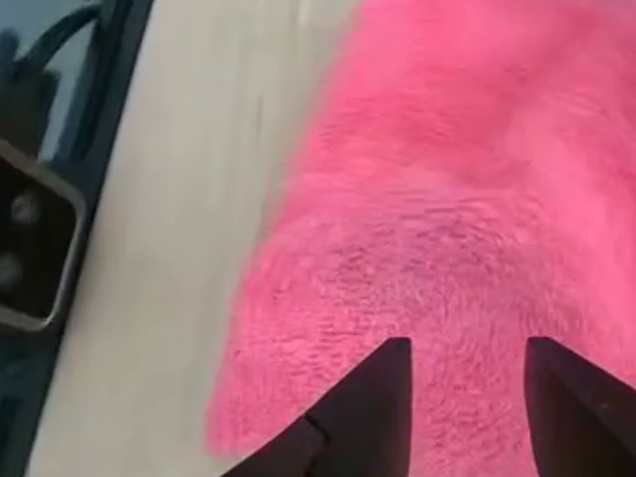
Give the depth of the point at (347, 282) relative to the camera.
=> 7.1 inches or so.
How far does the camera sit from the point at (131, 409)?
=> 7.7 inches.
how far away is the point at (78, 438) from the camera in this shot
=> Depth: 7.7 inches.
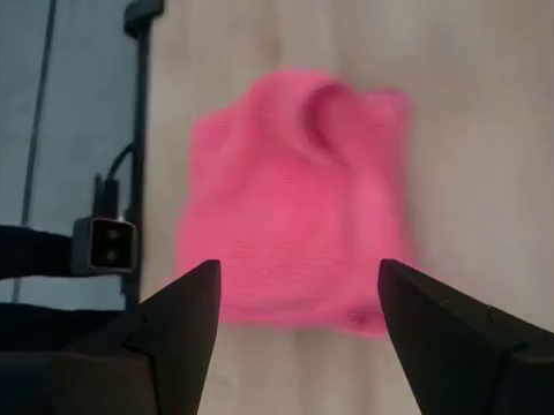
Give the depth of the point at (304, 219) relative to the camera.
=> 8.7 inches or so.
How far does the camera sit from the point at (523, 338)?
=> 2.5 inches.
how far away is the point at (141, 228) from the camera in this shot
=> Depth: 13.7 inches.
